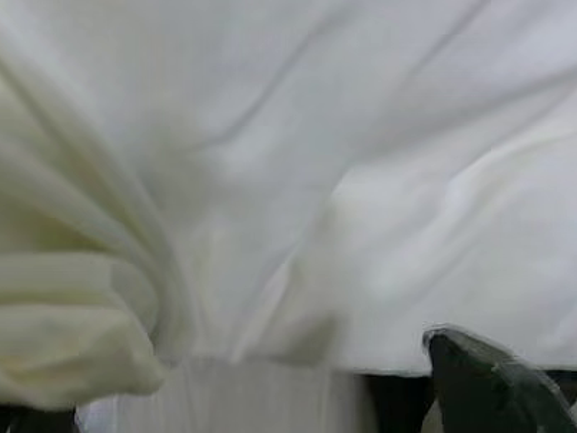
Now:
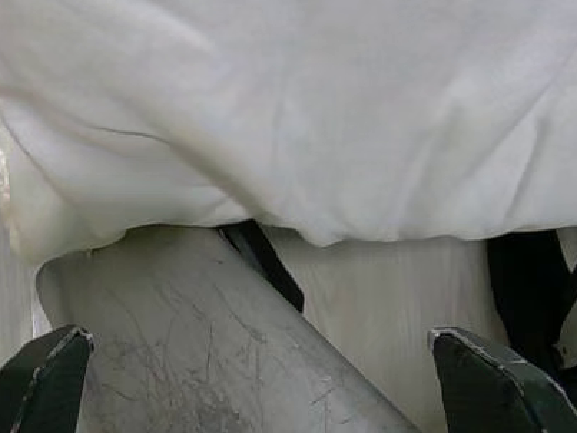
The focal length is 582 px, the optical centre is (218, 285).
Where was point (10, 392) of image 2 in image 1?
on the gripper
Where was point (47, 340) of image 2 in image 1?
on the gripper
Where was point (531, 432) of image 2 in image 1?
on the gripper
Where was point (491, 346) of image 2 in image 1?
on the gripper
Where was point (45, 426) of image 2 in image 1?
on the gripper
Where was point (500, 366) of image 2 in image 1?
on the gripper
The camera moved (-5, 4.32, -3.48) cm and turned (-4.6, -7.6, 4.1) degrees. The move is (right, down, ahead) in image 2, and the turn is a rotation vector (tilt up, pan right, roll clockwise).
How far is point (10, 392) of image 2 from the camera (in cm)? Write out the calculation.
Same point in image 1: it moves with the camera, so can't triangulate
Depth ≈ 8.1 cm
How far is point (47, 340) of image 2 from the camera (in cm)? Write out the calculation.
Same point in image 1: it moves with the camera, so can't triangulate
Depth ≈ 10.0 cm
